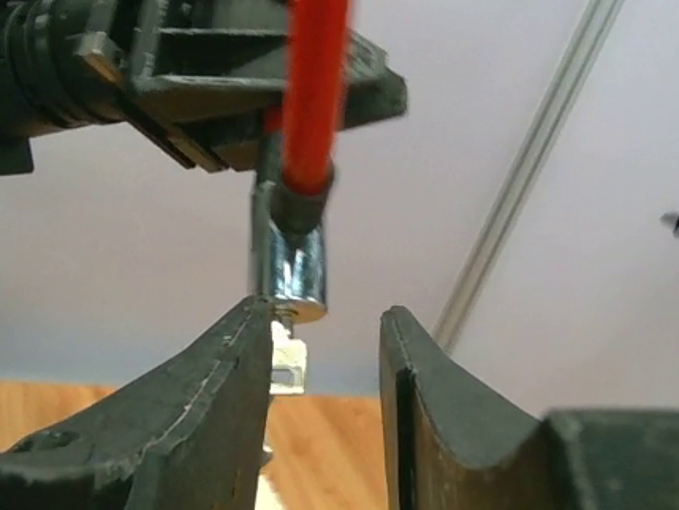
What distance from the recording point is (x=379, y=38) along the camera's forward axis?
0.802 m

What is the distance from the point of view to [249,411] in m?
0.126

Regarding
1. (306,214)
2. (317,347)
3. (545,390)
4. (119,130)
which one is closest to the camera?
(306,214)

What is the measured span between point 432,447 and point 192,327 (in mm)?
838

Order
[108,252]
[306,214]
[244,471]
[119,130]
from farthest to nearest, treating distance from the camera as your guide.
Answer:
[108,252]
[119,130]
[306,214]
[244,471]

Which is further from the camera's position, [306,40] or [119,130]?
[119,130]

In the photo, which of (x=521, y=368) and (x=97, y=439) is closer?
(x=97, y=439)

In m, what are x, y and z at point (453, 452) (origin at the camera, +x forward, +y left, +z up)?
(0.066, -0.011, -0.019)

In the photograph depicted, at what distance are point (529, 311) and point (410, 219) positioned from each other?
210 millimetres

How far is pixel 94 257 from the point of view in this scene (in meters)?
0.786

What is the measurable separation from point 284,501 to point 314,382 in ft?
0.953

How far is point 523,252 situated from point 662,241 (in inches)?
8.56

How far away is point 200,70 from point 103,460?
188mm

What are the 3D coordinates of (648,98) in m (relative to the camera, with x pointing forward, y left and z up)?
(0.837, -0.388, 0.196)

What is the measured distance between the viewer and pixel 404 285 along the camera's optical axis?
0.996 m

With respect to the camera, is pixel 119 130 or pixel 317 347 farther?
pixel 317 347

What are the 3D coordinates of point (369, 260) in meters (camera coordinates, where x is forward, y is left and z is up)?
(0.950, -0.042, -0.007)

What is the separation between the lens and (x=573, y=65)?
919 mm

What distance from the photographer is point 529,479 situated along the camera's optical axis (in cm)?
4.1

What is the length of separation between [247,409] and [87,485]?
0.073 meters

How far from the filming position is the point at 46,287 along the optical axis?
2.560 feet

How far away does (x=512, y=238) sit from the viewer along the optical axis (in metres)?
0.996

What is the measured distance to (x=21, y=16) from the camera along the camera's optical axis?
272 millimetres
